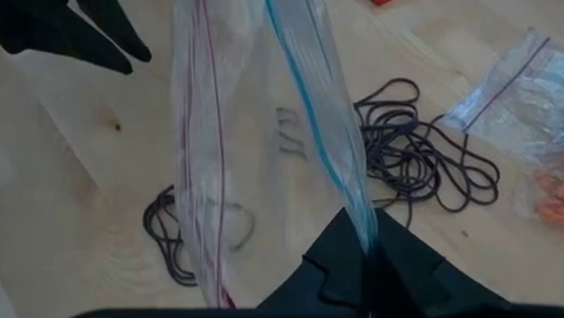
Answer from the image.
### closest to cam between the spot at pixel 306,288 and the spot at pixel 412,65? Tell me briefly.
The spot at pixel 306,288 is nearer the lens.

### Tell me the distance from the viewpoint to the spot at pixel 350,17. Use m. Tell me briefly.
Somewhere near 0.394 m.

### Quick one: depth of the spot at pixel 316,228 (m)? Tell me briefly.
Close to 0.306 m.

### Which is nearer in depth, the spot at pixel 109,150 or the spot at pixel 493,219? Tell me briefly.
The nearer one is the spot at pixel 493,219.

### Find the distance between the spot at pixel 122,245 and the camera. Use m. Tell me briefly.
Around 0.310 m.

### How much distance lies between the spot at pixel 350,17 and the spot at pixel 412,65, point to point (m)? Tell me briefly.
0.079 m

